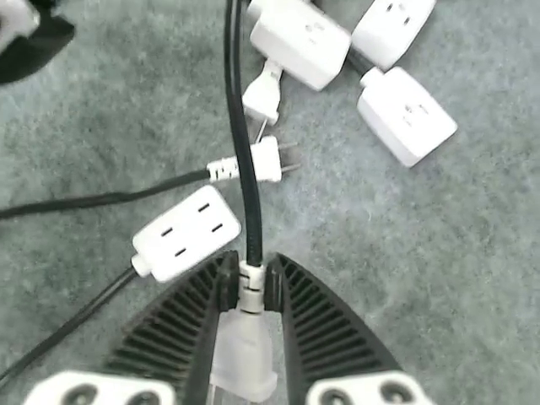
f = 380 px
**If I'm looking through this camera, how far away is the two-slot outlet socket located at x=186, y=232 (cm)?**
19.2

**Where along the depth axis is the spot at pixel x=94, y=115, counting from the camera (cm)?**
20.7

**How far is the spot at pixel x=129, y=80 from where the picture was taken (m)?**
0.211

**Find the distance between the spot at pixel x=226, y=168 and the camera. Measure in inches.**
7.8

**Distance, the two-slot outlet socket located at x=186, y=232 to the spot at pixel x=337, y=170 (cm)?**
9.3

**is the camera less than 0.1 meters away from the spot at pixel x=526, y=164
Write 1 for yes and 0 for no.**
0

